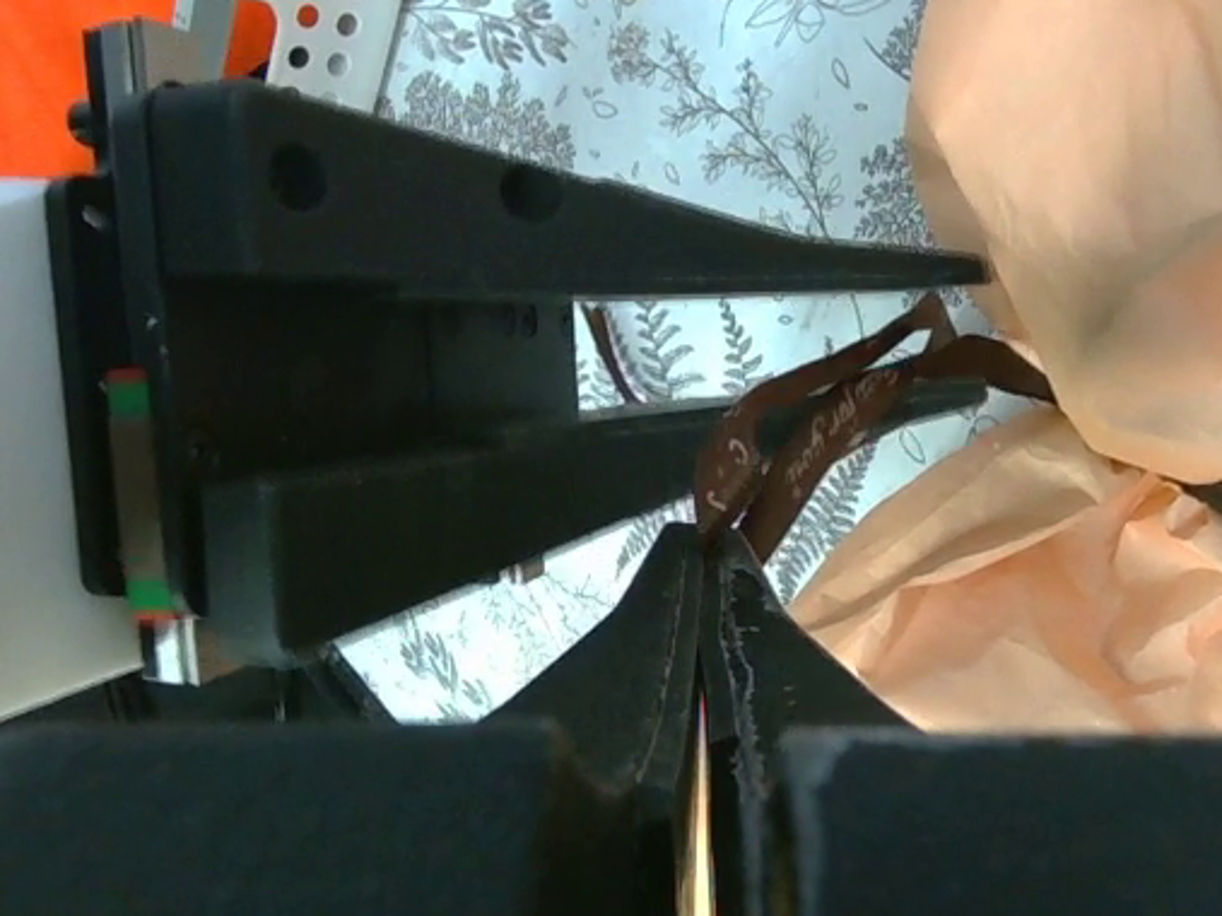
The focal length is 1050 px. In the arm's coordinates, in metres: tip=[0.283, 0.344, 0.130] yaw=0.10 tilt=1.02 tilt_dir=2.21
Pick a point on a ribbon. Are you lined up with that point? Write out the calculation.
Ribbon: pixel (835, 408)
Going straight down, the gripper lands at: (932, 499)
Gap right in the image ≈ 0.006 m (measured parallel to the ground, though from here the point appears left of the landing spot)
Gap up in the image ≈ 0.020 m
Image right, in the arm's axes = (cos(yaw), sin(yaw)) = (cos(0.10), sin(0.10)) = (0.995, 0.100)
Image up, in the arm's axes = (-sin(yaw), cos(yaw)) = (-0.100, 0.995)
Move = gap right × image right + gap up × image up = 0.006 × (0.995, 0.100) + 0.020 × (-0.100, 0.995) = (0.004, 0.021) m
New position = tip + move = (0.283, 0.344) + (0.004, 0.021) = (0.287, 0.365) m
Distance to move = √(0.004² + 0.021²) = 0.021 m
Lined up (within 0.02 m)? 0.021 ≥ 0.02, so no
